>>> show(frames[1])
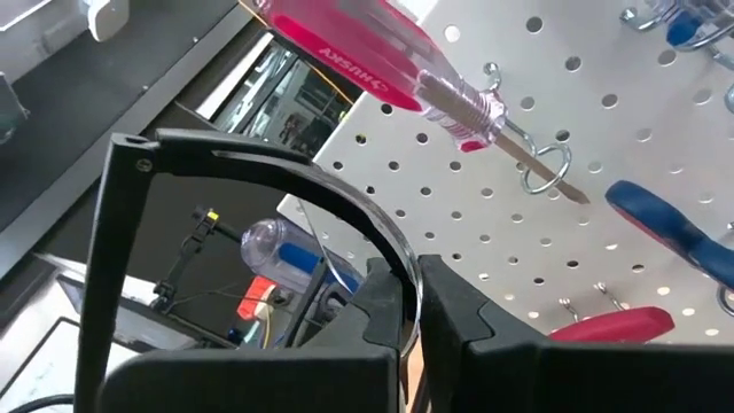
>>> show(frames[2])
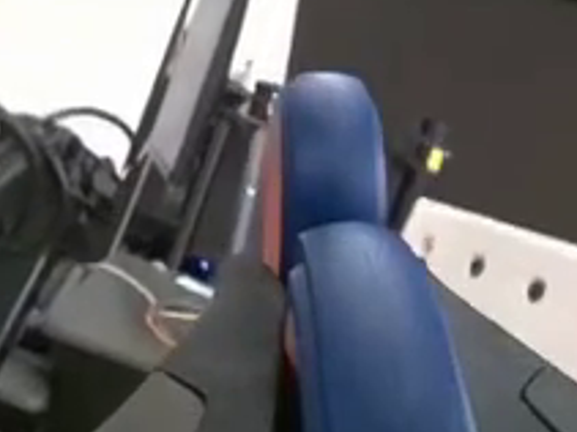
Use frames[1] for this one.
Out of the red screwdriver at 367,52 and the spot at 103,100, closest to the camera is the red screwdriver at 367,52.
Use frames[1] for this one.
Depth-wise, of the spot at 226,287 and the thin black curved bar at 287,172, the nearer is the thin black curved bar at 287,172.
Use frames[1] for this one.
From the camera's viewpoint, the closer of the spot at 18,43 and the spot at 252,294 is the spot at 252,294.
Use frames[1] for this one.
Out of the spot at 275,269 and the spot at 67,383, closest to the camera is the spot at 275,269.
